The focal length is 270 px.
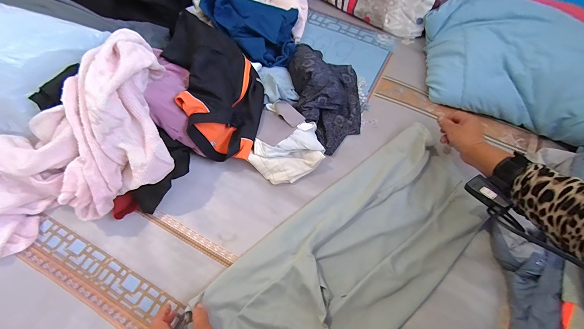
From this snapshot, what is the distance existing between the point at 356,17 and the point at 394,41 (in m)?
0.14

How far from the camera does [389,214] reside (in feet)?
1.84

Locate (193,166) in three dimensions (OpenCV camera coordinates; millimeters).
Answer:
(-221, 5, 598)

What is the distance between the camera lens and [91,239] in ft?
1.71

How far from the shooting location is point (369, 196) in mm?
568

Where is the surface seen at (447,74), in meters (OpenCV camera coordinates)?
(0.383, -0.222, 0.653)

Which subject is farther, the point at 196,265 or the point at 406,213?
the point at 406,213

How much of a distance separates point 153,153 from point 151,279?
0.23 meters

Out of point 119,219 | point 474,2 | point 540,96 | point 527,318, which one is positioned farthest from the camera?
point 474,2

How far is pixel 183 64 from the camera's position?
60.2 cm

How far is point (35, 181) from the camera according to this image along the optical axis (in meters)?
0.46

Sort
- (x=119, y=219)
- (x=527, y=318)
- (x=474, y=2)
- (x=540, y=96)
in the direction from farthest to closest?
(x=474, y=2), (x=540, y=96), (x=119, y=219), (x=527, y=318)

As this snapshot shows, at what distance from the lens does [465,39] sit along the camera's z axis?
2.193ft

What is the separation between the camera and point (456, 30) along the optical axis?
701 mm

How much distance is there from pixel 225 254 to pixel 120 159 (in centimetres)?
25.5

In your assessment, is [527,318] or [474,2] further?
[474,2]

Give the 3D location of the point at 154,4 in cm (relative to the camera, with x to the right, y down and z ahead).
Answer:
(-32.6, -38.1, 63.1)

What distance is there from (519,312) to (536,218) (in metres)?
0.17

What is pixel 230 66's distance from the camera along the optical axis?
573 millimetres

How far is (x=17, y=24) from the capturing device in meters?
0.46

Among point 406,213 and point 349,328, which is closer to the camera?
point 349,328

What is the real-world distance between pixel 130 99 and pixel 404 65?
678mm

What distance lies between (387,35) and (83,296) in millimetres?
963
